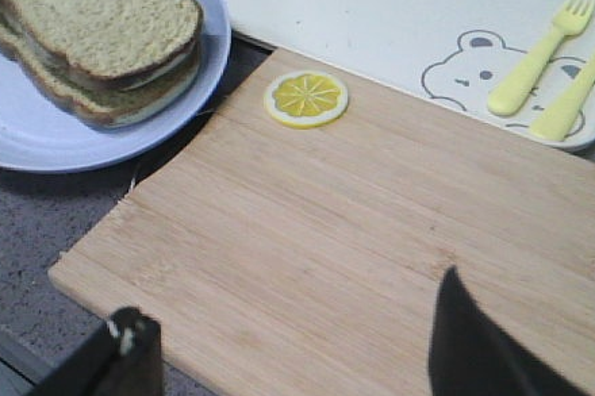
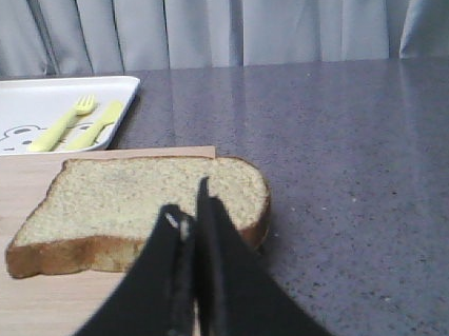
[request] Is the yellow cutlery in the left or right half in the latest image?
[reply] Left.
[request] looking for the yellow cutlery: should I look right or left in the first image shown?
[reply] Right.
